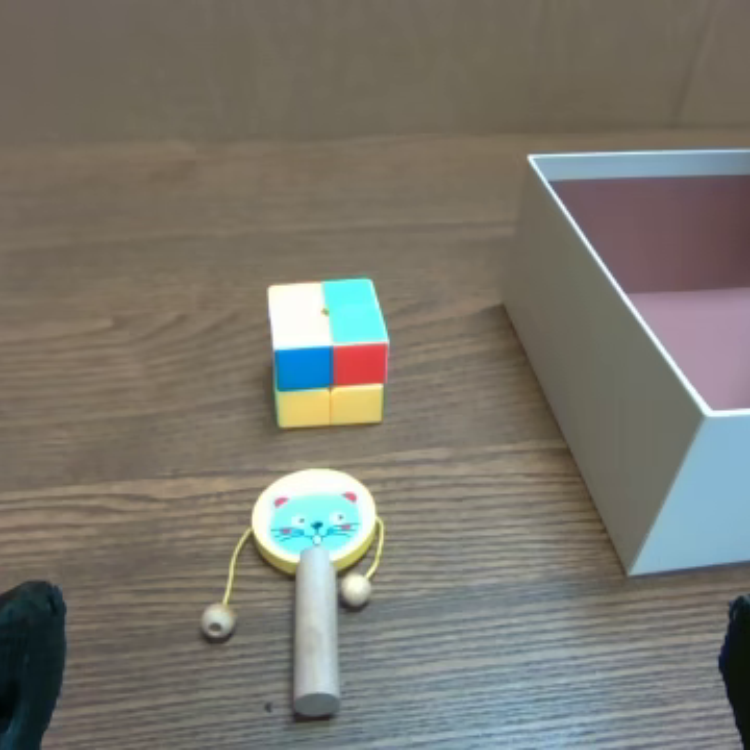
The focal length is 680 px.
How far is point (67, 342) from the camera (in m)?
0.361
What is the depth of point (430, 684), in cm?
23.3
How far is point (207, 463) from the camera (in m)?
0.303
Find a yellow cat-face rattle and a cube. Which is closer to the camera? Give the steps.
Yellow cat-face rattle: pixel (315, 528), depth ≈ 26.6 cm
Cube: pixel (328, 326), depth ≈ 29.8 cm
Comparison: 26.6 < 29.8
Closer: yellow cat-face rattle
